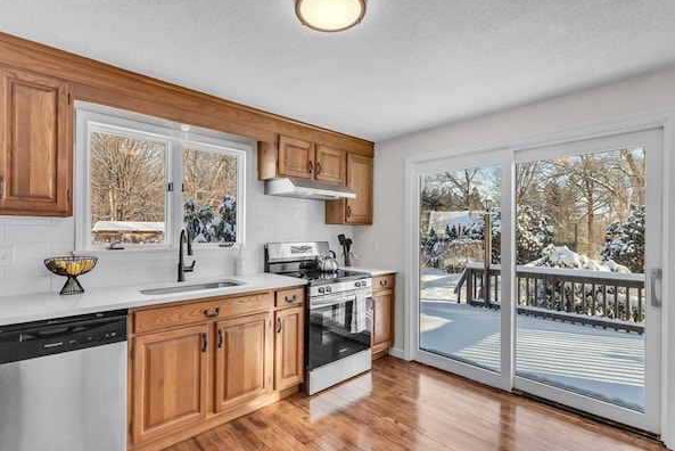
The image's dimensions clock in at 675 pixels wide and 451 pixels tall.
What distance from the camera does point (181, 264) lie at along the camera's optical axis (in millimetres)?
2676

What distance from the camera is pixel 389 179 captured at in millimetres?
3919

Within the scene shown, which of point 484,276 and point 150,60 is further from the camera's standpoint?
point 484,276

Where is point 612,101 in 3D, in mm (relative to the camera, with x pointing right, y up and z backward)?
(1901, 852, -2476)

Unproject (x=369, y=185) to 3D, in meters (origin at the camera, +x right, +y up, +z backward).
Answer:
(0.37, 0.47, -4.06)

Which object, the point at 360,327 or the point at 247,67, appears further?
the point at 360,327

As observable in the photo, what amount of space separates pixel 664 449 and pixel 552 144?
213cm

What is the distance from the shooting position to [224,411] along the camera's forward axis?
2389 millimetres

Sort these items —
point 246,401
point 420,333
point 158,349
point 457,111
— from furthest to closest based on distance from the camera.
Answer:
point 420,333 → point 457,111 → point 246,401 → point 158,349

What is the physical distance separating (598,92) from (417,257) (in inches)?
78.7

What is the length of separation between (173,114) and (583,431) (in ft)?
11.8

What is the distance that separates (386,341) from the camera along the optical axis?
3.73 m

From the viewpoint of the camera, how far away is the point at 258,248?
3364 millimetres

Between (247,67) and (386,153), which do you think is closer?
(247,67)

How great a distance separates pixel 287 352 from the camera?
2788 millimetres

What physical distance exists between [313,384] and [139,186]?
6.97 feet

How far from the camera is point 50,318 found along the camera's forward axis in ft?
5.54

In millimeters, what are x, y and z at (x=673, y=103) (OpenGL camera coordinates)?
(2094, 763, -2248)

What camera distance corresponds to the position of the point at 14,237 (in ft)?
6.85

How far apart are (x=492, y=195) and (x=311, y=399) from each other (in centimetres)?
235

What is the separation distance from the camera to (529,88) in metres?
2.55

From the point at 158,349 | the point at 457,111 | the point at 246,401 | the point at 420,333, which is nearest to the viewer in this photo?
the point at 158,349

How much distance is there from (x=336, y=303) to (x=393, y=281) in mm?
958
